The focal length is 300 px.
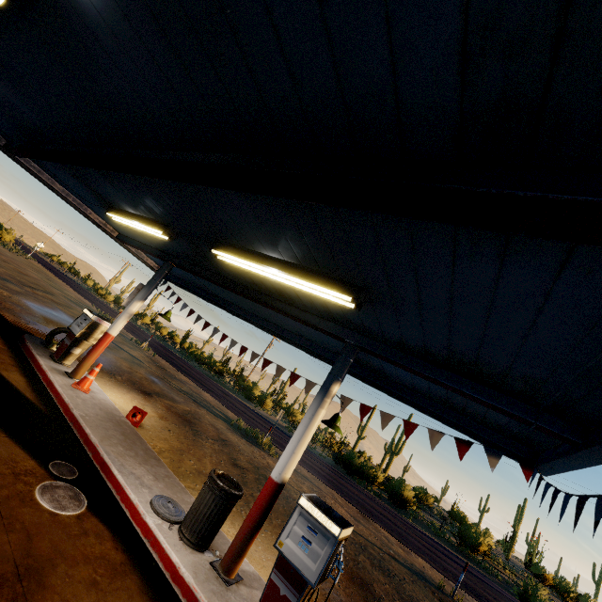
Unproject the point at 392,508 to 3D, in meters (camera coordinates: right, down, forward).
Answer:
(6.25, 14.13, 20.50)

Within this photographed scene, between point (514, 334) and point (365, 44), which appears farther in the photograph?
point (514, 334)

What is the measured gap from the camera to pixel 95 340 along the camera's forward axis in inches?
336

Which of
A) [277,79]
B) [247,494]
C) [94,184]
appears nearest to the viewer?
[277,79]

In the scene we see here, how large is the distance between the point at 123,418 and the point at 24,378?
2.22 m

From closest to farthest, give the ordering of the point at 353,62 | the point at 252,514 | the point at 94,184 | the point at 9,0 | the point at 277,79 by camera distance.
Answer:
the point at 353,62
the point at 277,79
the point at 9,0
the point at 252,514
the point at 94,184

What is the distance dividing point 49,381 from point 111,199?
4.48 m

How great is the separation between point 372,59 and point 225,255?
4027 millimetres

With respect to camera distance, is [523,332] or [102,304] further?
[102,304]

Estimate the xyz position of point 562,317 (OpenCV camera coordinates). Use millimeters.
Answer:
(2007, 127, 2314)

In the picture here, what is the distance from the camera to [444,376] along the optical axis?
4.50m

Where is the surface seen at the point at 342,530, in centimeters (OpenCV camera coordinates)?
(53, 291, 381)

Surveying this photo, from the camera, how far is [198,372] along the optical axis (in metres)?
29.9

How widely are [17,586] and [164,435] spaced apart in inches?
230

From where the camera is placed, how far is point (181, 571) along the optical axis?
12.8ft

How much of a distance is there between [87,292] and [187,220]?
49.2m

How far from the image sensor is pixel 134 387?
11.0 metres

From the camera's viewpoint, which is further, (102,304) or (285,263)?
(102,304)

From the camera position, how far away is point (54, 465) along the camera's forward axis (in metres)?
4.61

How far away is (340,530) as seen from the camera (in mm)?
3789

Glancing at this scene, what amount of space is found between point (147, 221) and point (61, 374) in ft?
14.7

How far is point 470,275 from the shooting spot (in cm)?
248

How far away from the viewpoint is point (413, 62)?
144 cm
